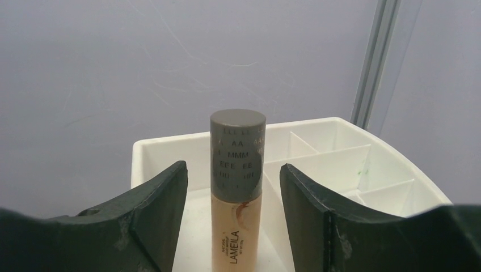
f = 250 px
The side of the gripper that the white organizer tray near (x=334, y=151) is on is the right.
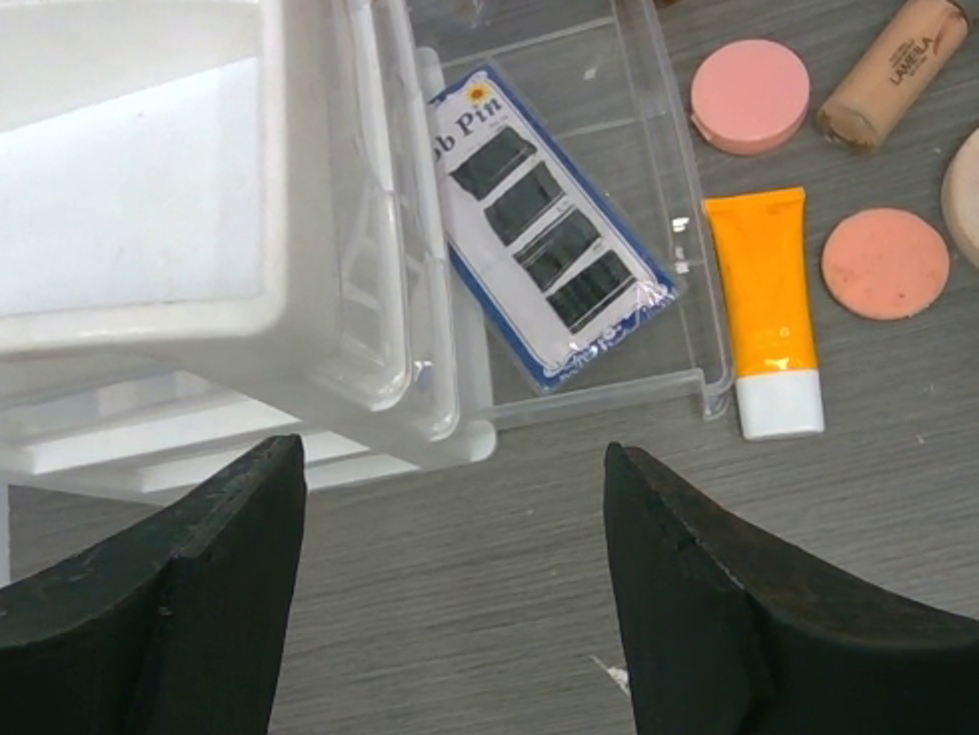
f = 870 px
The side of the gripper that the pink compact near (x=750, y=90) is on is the right.
